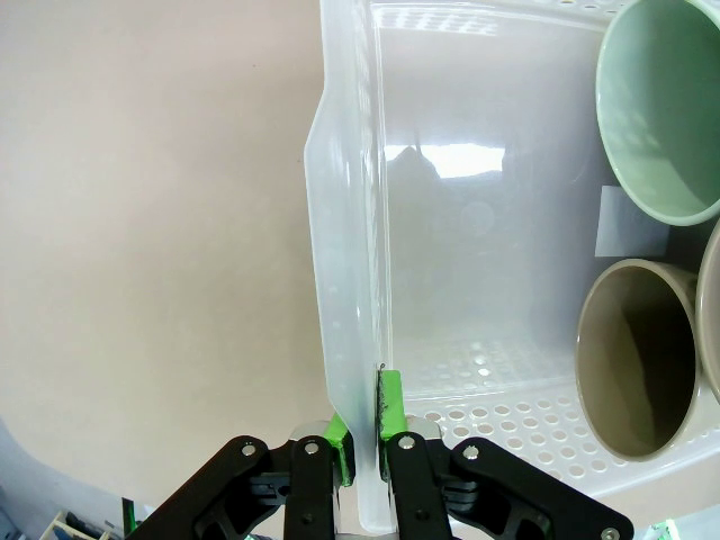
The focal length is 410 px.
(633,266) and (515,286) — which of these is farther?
(515,286)

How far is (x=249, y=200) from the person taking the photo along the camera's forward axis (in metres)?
0.204

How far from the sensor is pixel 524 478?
85 millimetres

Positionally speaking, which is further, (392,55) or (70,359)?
(70,359)

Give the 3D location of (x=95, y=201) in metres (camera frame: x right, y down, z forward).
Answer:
(-0.165, -0.046, 0.214)

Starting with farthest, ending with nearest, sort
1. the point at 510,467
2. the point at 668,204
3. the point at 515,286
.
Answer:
the point at 515,286, the point at 668,204, the point at 510,467

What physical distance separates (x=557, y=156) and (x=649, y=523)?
0.361 meters

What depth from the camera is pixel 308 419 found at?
250 millimetres

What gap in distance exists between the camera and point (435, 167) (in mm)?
187

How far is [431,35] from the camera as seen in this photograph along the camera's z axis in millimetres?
164

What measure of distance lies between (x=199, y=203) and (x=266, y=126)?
0.056 meters

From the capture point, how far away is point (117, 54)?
0.181 metres

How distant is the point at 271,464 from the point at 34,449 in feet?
1.478

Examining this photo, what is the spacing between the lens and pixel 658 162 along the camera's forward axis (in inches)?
6.08

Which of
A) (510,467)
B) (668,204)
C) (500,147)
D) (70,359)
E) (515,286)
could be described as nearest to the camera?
(510,467)

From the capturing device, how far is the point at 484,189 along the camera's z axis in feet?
0.626

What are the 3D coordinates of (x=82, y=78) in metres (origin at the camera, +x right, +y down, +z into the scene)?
(-0.169, -0.121, 0.187)

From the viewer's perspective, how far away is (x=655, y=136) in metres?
0.154

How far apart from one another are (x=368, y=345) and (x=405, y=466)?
35mm

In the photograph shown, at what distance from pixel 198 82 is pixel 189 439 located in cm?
24.5

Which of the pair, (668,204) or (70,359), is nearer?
(668,204)

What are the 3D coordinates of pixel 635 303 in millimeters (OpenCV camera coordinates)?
(146, 14, 181)

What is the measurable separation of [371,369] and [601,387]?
0.140m
